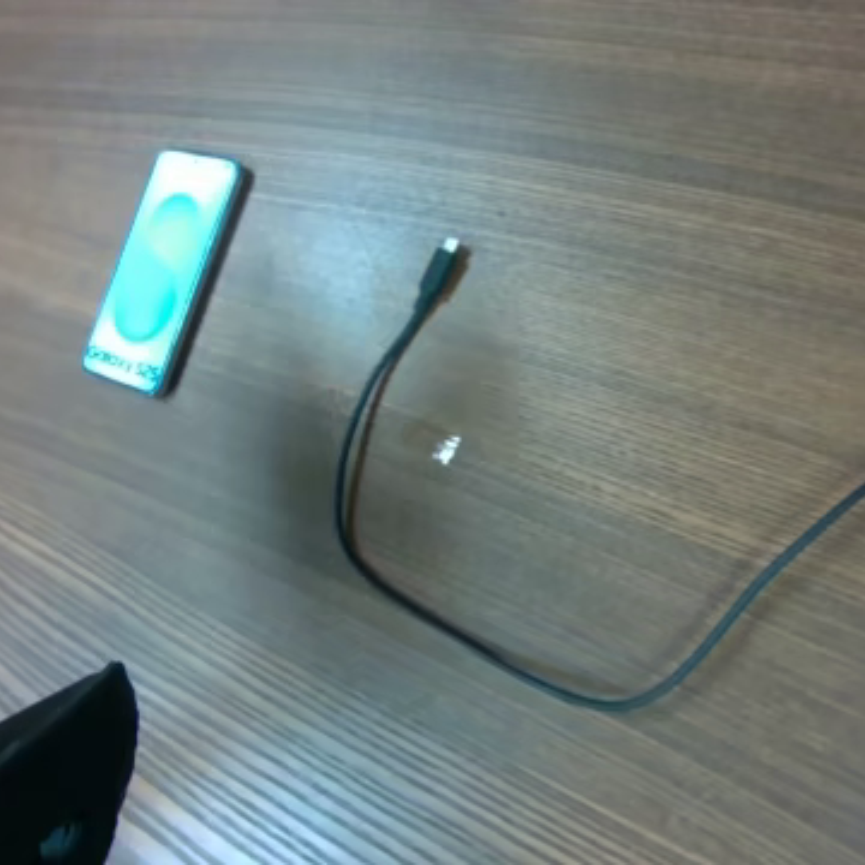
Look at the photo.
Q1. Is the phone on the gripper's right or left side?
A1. Left.

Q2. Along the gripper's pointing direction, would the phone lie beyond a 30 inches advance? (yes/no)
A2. No.

